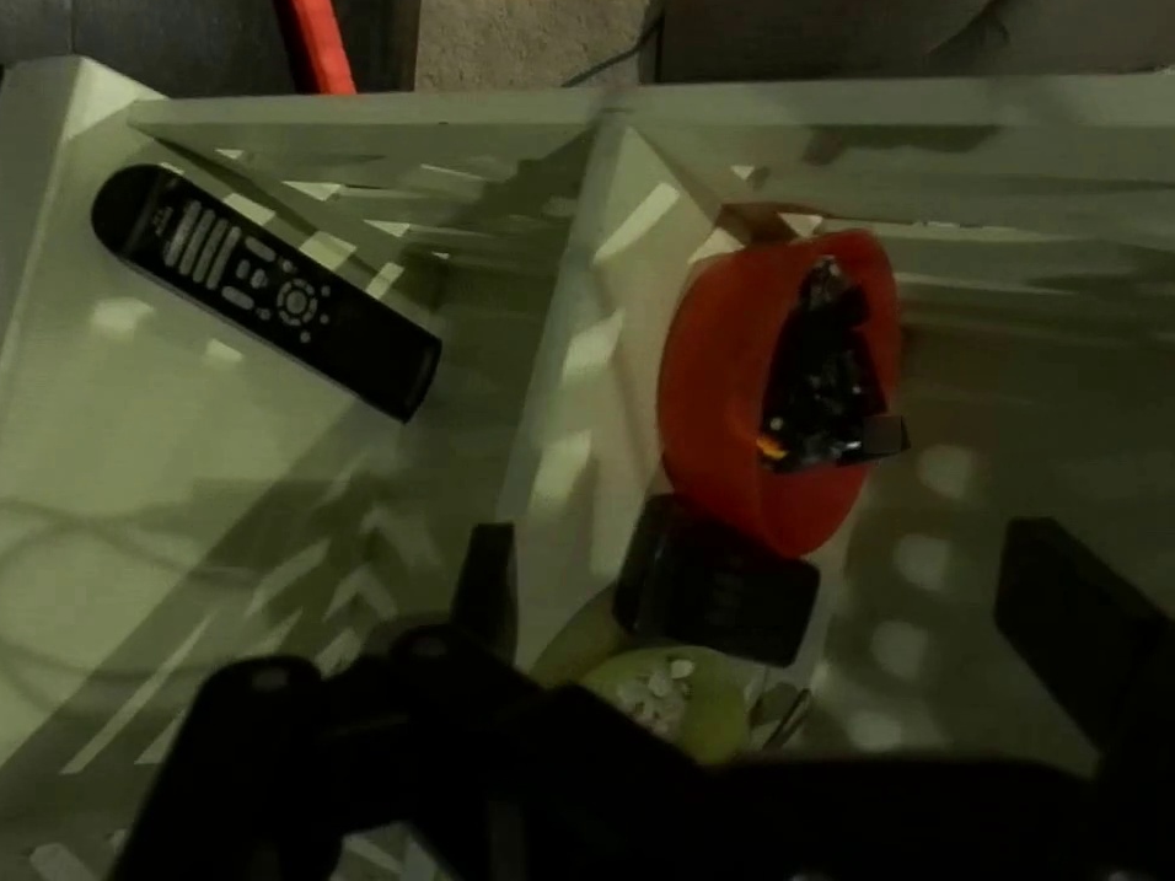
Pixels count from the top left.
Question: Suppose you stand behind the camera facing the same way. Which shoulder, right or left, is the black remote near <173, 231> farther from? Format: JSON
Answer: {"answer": "right"}

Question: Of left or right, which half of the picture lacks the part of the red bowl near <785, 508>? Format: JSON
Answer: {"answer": "left"}

